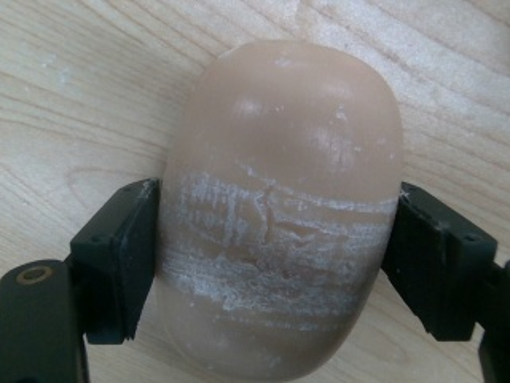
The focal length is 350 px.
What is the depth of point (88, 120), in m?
0.10
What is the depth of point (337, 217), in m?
0.07
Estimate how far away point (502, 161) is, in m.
0.10
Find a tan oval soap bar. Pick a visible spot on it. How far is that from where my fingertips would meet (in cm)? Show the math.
Where the fingertips would meet: at (275, 211), depth ≈ 11.2 cm
Tan oval soap bar: at (282, 179), depth ≈ 6.9 cm
Ahead = object depth − fingertip depth = 6.9 − 11.2 = -4.3 cm
Right of the fingertips ≈ -0.2 cm
Down from the fingertips ≈ -0.9 cm
Straight-line distance = √(ahead² + right² + down²) = √((-4.3)² + (-0.2)² + (-0.9)²) = 4.4 cm
